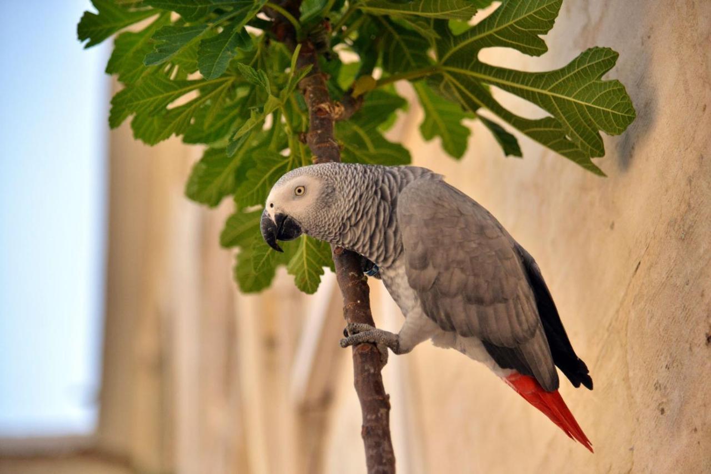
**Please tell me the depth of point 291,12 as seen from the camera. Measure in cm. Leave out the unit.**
87.8

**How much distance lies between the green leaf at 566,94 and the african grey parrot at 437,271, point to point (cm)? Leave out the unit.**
17.6

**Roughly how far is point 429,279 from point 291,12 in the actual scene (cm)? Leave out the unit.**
25.1

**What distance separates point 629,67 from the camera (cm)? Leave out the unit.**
84.6

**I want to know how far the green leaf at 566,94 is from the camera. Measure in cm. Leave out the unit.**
83.9

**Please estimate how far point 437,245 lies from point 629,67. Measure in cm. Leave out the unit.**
21.3

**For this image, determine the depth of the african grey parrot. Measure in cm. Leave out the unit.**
78.7

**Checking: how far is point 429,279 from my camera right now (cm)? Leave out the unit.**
78.8

